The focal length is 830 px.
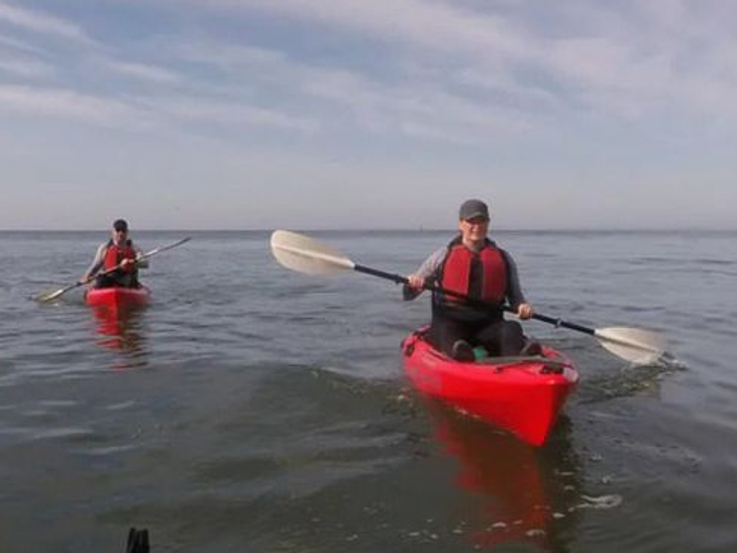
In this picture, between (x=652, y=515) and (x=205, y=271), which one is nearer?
(x=652, y=515)

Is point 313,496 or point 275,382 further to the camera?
point 275,382

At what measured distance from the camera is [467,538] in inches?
213

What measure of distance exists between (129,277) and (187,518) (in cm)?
1266

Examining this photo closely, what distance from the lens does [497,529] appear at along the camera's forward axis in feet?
18.3

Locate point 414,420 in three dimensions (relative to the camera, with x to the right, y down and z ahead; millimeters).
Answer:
(423, 1414, 8237)

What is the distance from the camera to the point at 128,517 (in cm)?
552

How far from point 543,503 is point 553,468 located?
0.86 meters

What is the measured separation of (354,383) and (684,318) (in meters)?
9.66

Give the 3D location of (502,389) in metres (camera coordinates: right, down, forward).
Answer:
(1.15, 1.00, 7.50)

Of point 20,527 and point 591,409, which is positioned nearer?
point 20,527

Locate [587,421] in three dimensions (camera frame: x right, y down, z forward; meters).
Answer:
(2.12, 1.44, 8.53)

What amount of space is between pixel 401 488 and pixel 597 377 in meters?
5.28

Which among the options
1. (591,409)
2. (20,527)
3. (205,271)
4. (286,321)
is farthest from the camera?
(205,271)

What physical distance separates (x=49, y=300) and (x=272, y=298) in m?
5.61

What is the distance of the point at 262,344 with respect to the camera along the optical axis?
1304cm

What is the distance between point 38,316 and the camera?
15.7 metres

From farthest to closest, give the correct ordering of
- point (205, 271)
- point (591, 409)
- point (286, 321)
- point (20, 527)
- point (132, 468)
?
point (205, 271), point (286, 321), point (591, 409), point (132, 468), point (20, 527)

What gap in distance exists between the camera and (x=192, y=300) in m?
20.1

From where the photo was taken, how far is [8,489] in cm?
587

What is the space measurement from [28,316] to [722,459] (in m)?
12.9

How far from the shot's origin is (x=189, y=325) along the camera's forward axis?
15042 millimetres

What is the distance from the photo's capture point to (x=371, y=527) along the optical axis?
217 inches
